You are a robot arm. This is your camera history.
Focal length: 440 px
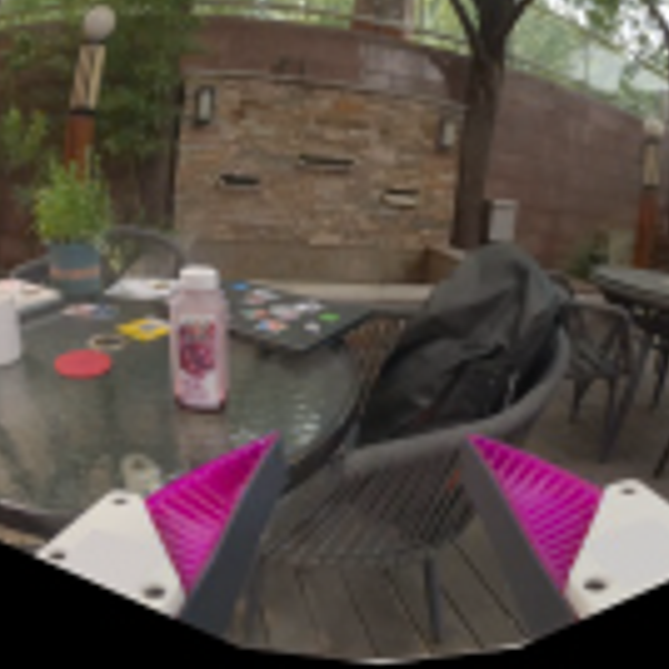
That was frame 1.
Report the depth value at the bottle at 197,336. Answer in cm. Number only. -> 45.0
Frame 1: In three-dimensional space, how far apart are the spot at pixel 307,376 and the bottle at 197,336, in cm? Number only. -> 17.7
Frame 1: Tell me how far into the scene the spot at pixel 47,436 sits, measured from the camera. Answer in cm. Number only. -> 35.6
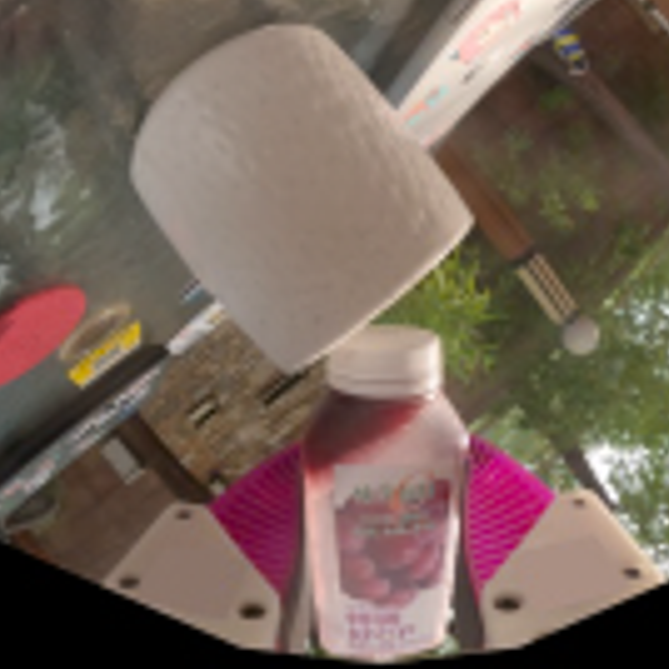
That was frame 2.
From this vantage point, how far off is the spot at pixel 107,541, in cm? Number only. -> 404.8
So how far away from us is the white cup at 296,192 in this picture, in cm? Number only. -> 12.3
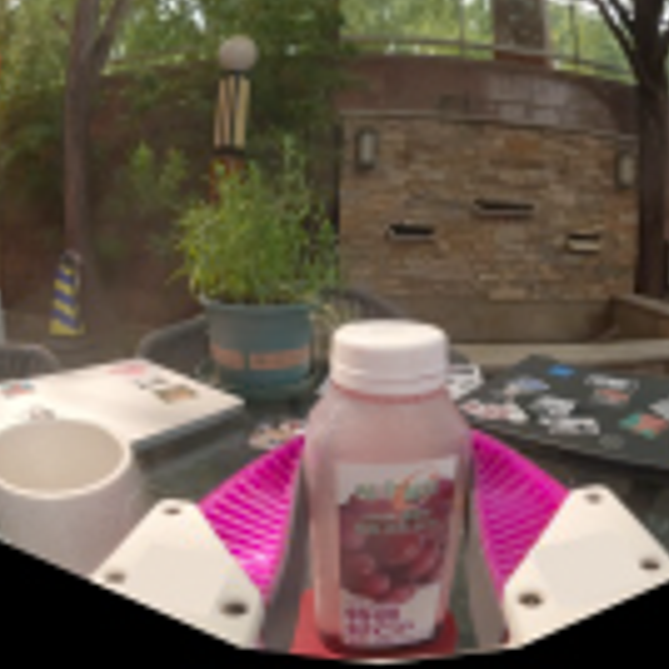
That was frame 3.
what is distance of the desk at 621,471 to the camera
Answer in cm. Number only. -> 28.3
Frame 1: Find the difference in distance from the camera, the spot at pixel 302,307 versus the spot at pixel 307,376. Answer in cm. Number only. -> 24.4
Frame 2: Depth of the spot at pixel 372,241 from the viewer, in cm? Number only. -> 12.6
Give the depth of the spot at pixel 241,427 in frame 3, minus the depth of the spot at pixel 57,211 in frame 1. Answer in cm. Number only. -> -31.8
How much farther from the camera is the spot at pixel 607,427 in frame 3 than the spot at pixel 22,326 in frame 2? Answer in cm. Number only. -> 16.7
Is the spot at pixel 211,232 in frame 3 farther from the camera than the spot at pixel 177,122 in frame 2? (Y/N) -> Y
